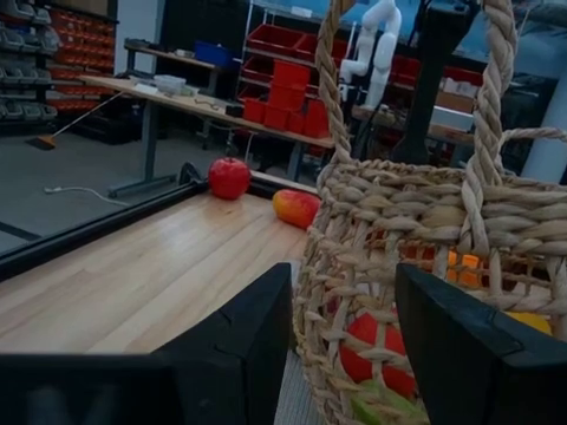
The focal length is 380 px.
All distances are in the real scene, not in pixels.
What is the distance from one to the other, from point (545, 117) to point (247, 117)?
3.86 meters

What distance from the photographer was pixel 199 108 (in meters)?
2.39

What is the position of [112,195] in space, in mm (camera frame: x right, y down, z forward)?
(-1197, -120, 2786)

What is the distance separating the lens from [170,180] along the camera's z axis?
321.3 centimetres

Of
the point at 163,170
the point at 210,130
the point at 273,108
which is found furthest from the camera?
the point at 210,130

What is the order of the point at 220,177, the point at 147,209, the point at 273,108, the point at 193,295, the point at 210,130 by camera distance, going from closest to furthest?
the point at 193,295
the point at 147,209
the point at 220,177
the point at 273,108
the point at 210,130

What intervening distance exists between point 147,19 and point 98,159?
203.4 cm

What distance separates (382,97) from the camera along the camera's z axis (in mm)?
2254

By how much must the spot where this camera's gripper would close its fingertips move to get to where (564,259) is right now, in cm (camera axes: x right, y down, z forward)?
(10.1, 0.0, 4.4)

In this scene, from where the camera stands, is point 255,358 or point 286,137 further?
point 286,137

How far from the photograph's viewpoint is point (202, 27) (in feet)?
14.47

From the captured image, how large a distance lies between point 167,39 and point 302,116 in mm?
3199

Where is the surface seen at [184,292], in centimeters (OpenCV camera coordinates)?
(-10.8, 8.8, 43.1)

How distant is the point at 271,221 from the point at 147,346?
0.37 m

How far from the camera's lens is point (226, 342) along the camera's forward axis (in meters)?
0.06

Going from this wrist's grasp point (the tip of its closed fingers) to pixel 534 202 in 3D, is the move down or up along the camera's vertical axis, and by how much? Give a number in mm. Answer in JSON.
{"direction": "up", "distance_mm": 25}

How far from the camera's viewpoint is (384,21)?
86.91 inches

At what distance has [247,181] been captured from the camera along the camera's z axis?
75.6cm

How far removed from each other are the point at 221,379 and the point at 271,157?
3.31 metres

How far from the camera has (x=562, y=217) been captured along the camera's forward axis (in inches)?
6.24

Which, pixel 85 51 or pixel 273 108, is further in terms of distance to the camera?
pixel 85 51

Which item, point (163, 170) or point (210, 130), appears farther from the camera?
point (210, 130)

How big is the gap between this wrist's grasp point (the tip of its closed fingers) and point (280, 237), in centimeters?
51.3

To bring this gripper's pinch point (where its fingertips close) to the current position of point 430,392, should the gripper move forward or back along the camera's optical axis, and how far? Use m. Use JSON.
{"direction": "back", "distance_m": 0.028}

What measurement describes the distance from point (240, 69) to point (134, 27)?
1.55m

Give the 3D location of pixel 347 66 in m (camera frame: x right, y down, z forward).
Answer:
(0.390, -0.879, 2.284)

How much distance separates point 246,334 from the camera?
6.5cm
